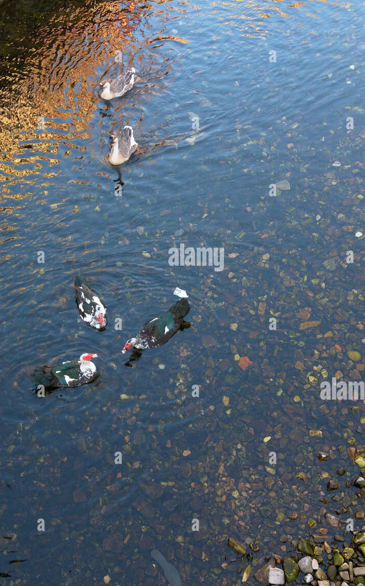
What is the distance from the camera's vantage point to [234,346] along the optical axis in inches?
449

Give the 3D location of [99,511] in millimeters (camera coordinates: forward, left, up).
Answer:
(9525, 1465, -3866)

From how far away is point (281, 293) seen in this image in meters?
12.1

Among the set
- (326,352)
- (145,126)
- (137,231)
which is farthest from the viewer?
(145,126)

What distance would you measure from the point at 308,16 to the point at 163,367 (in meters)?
15.5

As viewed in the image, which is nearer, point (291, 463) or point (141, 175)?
point (291, 463)

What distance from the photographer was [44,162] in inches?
634

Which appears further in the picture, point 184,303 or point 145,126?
point 145,126

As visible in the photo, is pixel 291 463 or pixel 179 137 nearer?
pixel 291 463

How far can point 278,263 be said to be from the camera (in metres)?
12.7

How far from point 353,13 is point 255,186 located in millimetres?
10077

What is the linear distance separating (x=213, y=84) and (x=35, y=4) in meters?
11.2

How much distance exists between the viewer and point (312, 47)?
18301 millimetres

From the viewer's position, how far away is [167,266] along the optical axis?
1296 centimetres

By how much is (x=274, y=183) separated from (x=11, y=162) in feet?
26.4

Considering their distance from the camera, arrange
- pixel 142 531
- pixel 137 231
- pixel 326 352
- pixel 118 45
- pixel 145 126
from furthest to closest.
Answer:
pixel 118 45 → pixel 145 126 → pixel 137 231 → pixel 326 352 → pixel 142 531

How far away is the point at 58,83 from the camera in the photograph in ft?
62.1

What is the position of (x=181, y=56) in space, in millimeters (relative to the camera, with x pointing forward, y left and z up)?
(18814, 36, 8446)

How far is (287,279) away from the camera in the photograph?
1234 centimetres

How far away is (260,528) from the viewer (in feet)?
29.5

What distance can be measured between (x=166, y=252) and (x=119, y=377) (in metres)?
3.56

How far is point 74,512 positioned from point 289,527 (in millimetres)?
3766

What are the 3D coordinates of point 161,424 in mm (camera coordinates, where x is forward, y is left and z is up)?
(10415, 409, -2550)
